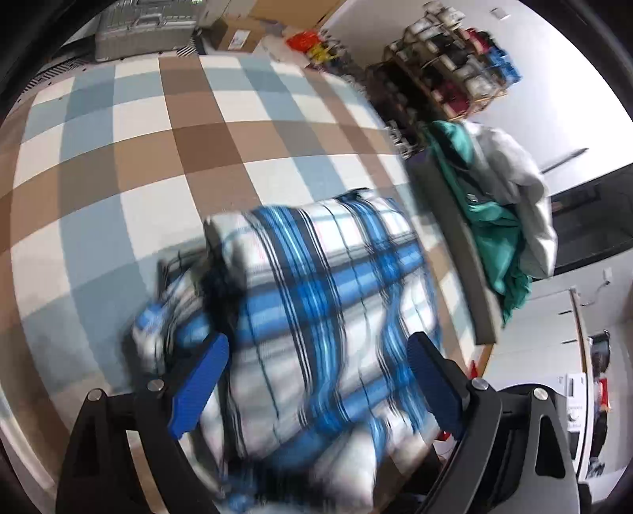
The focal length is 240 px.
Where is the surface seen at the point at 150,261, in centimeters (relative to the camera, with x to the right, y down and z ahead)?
(-11.7, -0.7, 14.4)

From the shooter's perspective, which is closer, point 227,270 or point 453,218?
point 227,270

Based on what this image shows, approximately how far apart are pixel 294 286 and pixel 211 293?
48 mm

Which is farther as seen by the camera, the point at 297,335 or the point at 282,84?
the point at 282,84

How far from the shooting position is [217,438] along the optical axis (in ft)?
0.364

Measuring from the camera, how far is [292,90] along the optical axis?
0.941 ft

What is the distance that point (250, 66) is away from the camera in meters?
0.252

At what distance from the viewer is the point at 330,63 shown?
109.4 centimetres

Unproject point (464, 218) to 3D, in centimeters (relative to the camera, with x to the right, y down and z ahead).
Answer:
(30.2, -10.5, 42.2)

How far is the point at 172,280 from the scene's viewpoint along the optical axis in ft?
0.478

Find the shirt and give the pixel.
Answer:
[317, 316]

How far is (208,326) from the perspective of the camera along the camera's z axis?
12.2 centimetres

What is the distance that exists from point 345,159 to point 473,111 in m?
1.264

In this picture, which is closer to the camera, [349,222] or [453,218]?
[349,222]

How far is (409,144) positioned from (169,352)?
1.504m

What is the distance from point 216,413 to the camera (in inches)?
4.50

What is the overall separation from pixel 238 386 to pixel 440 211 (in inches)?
18.64

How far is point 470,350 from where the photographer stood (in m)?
0.415
